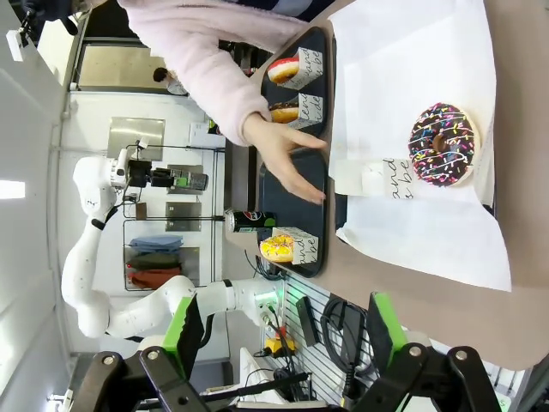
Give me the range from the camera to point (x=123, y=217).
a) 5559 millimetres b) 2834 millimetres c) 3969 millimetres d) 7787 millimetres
c
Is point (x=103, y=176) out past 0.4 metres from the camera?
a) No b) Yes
b
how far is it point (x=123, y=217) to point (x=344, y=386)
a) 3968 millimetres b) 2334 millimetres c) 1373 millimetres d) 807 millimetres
a
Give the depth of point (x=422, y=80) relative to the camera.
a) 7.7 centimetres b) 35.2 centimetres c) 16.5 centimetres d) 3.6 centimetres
b
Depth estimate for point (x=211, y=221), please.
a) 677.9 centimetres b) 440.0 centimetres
b
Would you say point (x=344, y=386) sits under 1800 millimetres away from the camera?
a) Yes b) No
a
